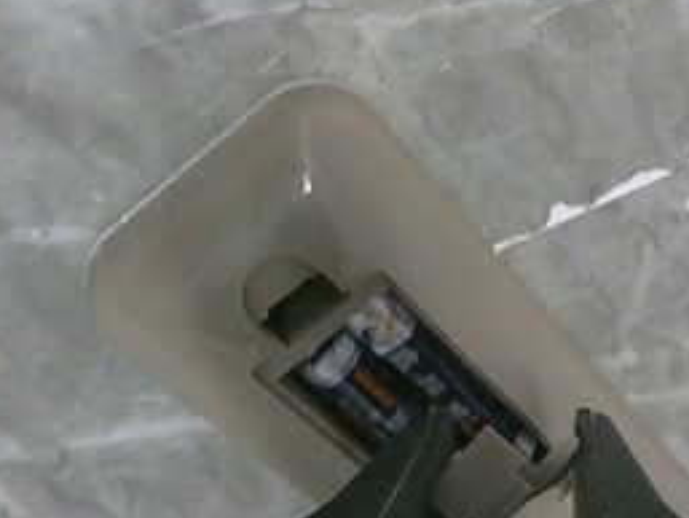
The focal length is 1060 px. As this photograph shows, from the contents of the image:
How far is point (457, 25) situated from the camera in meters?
0.160

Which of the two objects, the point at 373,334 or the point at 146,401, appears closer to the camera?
the point at 373,334

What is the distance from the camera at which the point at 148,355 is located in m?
0.171

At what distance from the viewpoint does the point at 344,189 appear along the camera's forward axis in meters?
0.159

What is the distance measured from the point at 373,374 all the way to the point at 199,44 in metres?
0.053

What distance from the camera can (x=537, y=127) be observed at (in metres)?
0.168

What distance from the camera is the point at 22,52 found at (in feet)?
0.502

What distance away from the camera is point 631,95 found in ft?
0.553

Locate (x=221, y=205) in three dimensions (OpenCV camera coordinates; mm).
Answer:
(-17, -8, 159)

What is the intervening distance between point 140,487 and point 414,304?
0.061 meters

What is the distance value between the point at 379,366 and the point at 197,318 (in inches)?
1.11

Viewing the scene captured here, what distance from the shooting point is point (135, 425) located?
0.180 metres

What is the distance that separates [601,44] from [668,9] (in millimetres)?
12

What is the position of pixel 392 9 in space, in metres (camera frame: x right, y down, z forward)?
(0.007, -0.036, 0.157)

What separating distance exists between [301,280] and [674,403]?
8.3 cm

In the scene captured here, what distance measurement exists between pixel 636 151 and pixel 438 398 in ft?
0.176

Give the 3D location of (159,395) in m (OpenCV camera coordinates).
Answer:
(-0.029, 0.022, 0.179)

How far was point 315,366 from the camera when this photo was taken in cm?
15.7

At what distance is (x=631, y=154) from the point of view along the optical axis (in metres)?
0.173

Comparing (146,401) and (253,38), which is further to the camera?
(146,401)
